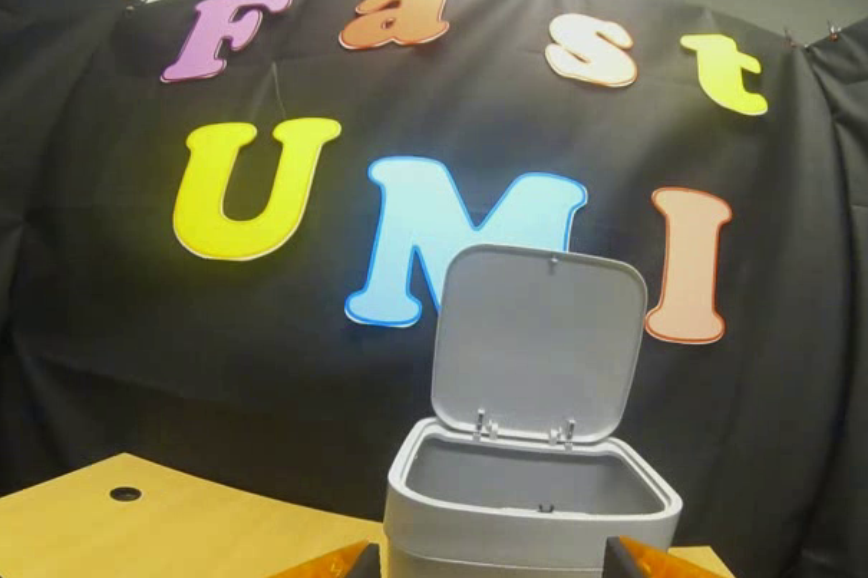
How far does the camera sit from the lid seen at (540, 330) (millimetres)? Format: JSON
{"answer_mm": 417}

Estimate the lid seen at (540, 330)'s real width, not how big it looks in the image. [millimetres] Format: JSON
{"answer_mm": 192}

